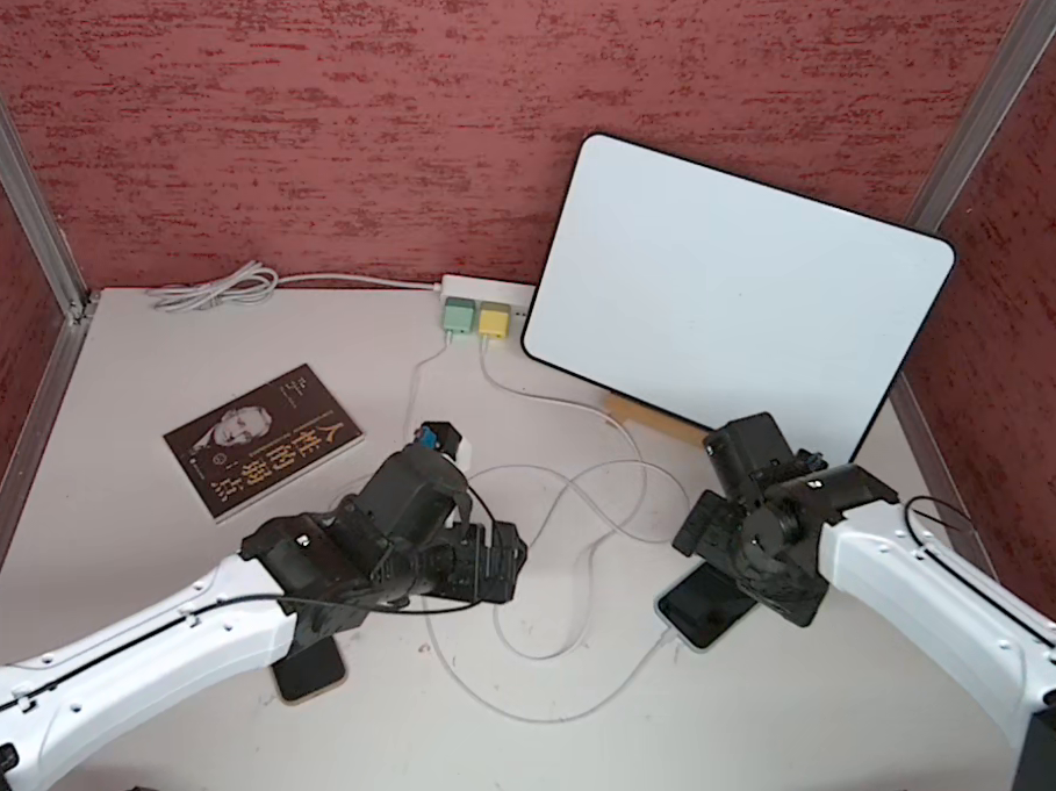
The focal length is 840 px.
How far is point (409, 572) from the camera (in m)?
0.644
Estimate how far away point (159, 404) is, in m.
1.099
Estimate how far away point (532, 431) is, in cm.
110.8
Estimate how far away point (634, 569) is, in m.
0.960
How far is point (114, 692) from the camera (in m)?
0.458
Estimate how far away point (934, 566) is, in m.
0.536
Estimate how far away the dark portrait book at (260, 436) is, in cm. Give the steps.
Edges: (189, 475), (332, 396)
Actual size ≈ 20.3 cm
Size in the image = sqrt((332 - 189)^2 + (475 - 396)^2) = 163 px
Depth = focal length * actual size / size in the image = 840 * 20.3 / 163 = 104.6 cm
